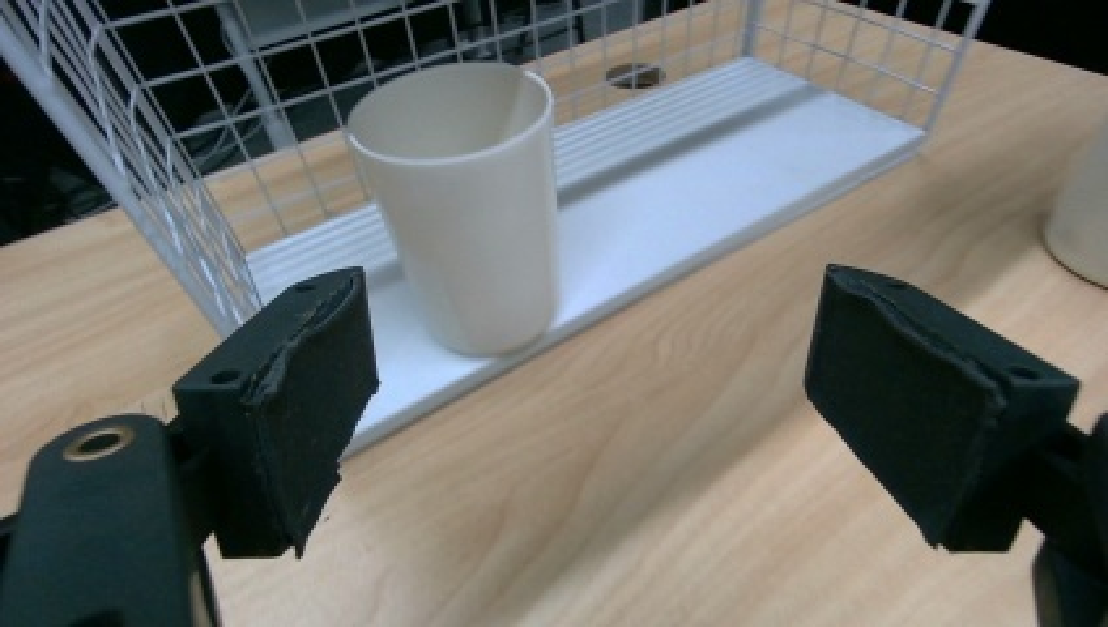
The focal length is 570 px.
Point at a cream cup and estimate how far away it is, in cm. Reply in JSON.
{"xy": [466, 207], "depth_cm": 19.2}
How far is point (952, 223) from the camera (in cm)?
32.0
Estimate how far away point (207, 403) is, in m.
0.065
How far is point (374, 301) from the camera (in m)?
0.287
